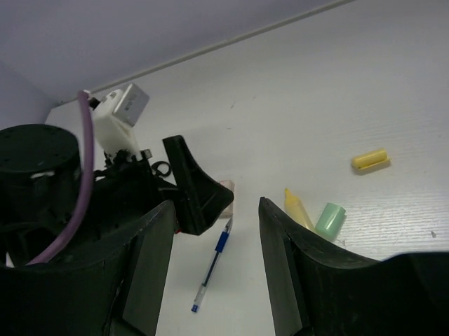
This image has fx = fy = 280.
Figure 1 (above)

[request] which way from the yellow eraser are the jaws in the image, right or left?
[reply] Left
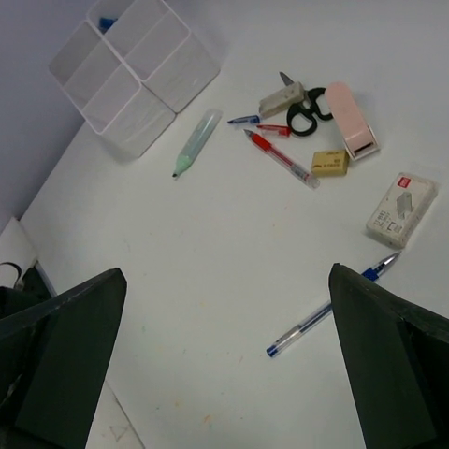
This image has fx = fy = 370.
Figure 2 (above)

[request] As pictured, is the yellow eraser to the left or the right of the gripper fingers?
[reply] Right
